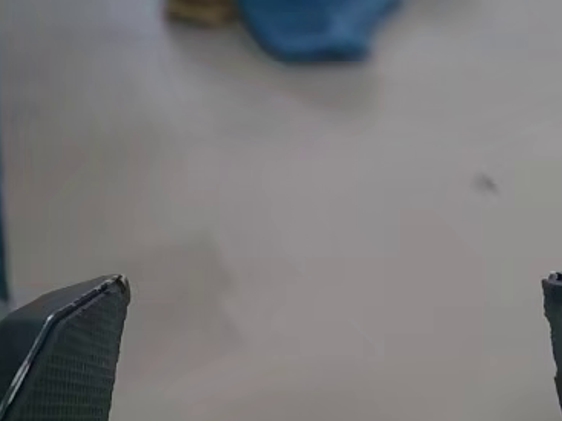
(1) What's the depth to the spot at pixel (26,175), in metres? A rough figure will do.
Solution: roughly 0.27 m
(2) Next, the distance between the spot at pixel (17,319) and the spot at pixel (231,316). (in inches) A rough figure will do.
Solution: roughly 5 in
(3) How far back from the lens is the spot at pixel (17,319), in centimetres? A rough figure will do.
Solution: roughly 8 cm
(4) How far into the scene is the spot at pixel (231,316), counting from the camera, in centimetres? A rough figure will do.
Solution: roughly 19 cm
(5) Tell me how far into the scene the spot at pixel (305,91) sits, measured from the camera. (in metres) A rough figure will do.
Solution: roughly 0.29 m
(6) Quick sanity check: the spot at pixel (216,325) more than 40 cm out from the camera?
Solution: no
